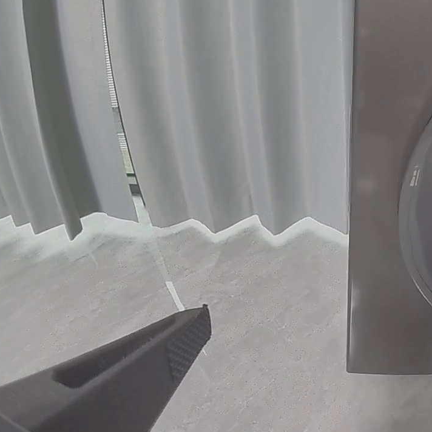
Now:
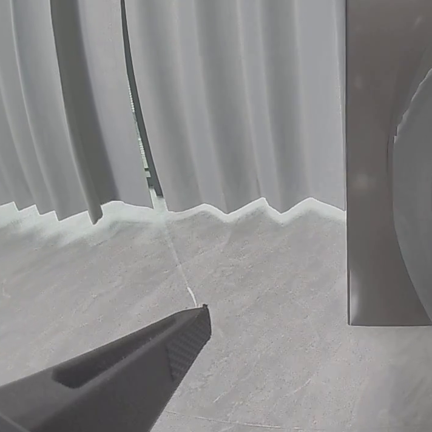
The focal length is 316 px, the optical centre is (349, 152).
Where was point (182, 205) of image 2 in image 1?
[167, 221]
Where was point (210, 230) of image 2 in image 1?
[197, 249]
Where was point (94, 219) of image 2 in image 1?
[73, 233]
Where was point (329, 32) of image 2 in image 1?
[333, 32]
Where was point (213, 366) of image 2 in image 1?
[194, 412]
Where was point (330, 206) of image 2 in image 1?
[329, 228]
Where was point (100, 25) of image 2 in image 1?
[78, 21]
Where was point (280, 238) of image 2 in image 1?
[273, 261]
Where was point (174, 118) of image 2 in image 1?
[158, 125]
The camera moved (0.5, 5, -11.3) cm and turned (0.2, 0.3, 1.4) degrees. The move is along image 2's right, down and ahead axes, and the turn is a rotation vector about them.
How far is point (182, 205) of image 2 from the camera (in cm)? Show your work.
In image 1: (167, 221)
Lens distortion: too large to triangulate
Estimated depth ≈ 108.3 cm
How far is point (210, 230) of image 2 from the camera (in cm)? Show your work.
In image 1: (197, 249)
Lens distortion: too large to triangulate
Estimated depth ≈ 102.7 cm
